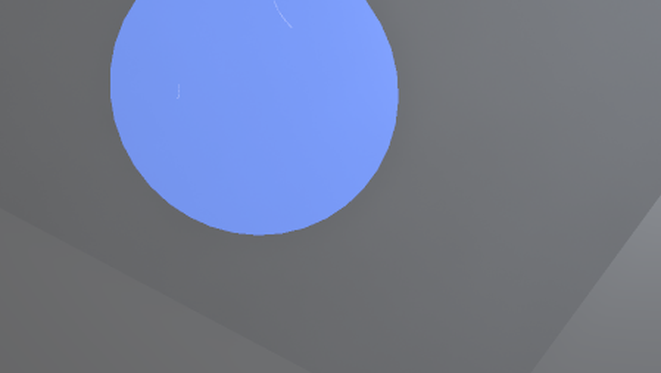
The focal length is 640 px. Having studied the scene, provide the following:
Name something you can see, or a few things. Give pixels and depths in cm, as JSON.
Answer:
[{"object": "coaster", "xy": [253, 89], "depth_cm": 21.6}]

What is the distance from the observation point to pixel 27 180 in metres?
0.231

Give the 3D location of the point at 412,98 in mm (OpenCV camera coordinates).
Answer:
(28, -30, 218)

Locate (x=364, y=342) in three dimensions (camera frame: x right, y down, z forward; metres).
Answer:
(0.013, 0.059, 0.239)

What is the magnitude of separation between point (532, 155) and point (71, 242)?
167 millimetres

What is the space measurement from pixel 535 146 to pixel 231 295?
0.397 feet

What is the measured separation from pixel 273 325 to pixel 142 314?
5.0 centimetres

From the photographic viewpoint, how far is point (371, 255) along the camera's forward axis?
0.232m

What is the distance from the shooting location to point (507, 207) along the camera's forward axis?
0.225m

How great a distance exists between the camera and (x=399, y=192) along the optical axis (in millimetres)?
226

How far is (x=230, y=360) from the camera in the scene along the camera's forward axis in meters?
0.246

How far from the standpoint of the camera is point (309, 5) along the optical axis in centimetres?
20.9

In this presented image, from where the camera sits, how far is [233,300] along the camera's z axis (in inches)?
9.36

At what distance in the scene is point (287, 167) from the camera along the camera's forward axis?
0.222 metres
